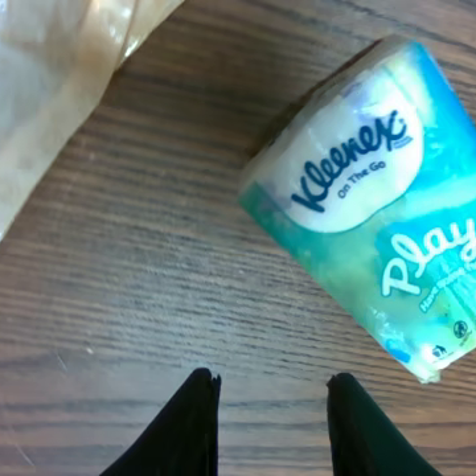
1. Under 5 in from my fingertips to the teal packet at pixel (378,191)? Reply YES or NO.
YES.
